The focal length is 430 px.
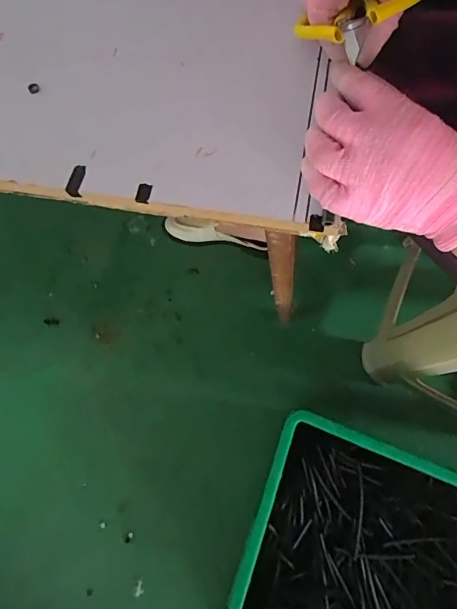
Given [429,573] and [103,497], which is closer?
[429,573]

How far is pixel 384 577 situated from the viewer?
0.80 metres

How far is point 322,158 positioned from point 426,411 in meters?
0.82

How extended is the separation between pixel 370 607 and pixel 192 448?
385mm

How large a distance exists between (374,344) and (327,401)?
16.3 cm

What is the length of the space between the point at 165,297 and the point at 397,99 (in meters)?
0.81

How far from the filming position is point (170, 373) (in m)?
0.98

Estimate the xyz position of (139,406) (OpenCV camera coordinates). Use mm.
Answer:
(-170, 179, 970)

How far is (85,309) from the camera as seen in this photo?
3.398 feet

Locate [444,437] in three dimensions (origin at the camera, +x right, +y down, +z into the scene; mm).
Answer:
(442, 246, 906)

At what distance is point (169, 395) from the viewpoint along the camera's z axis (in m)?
0.97

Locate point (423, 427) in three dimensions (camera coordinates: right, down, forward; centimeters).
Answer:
(40.3, 22.8, 91.3)

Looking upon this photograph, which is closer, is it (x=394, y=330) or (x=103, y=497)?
(x=394, y=330)

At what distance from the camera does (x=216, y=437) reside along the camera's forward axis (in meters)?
0.95

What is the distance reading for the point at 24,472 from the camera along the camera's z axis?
110.6 cm

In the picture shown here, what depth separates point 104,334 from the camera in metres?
1.00

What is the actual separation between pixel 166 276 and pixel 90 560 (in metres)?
0.53

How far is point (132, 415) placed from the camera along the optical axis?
967mm

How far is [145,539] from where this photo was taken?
909 millimetres

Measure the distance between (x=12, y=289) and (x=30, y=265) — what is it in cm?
6.7
